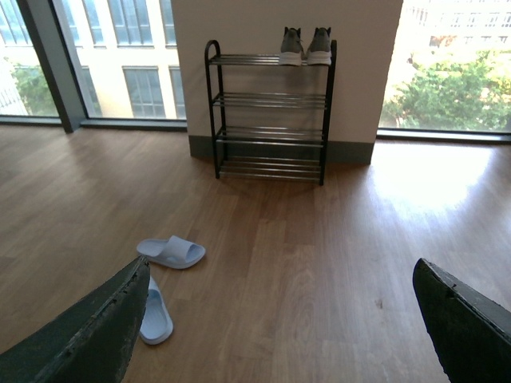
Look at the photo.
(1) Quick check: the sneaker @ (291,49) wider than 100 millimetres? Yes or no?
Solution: no
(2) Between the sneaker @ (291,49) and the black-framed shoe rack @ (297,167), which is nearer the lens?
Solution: sneaker
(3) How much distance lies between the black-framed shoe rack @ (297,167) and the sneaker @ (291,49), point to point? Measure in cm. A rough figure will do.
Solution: 51
